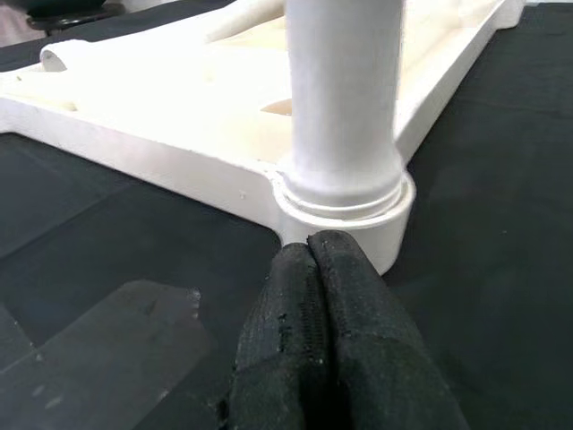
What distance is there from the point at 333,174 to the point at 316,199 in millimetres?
11

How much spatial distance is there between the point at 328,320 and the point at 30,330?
0.419 ft

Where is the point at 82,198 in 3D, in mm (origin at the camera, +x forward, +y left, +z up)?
(206, 118, 9)

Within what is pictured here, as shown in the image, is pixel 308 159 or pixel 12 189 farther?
pixel 12 189

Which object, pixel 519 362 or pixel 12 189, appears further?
pixel 12 189

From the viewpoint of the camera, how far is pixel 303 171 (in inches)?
4.85

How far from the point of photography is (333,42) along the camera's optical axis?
0.310 feet

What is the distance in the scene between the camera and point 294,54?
0.337ft

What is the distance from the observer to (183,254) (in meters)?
0.16

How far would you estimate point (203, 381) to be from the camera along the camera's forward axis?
0.382ft

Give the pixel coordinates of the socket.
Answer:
[345,210]

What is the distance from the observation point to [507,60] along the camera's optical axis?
0.34 metres

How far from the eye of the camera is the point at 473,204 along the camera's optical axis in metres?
0.18

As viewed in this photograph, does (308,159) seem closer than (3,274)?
Yes

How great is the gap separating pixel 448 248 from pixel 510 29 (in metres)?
0.40

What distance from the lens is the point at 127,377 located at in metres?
0.12

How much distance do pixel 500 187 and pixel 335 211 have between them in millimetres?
114

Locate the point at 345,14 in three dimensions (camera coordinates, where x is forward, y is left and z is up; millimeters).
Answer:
(91, -14, 50)
